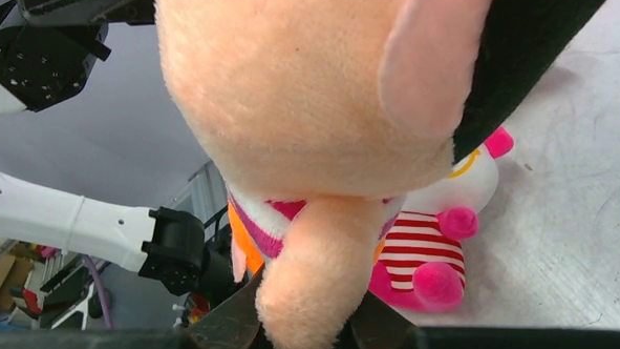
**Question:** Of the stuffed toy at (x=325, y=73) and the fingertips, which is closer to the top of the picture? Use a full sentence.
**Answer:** The stuffed toy at (x=325, y=73) is nearer the top of the picture than the fingertips.

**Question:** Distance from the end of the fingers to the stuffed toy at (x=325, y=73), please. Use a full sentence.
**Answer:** The Euclidean distance from the gripper fingertips to the stuffed toy at (x=325, y=73) is 90mm.

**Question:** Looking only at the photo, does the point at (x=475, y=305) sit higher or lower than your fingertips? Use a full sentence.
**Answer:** The point at (x=475, y=305) is lower in the photo.

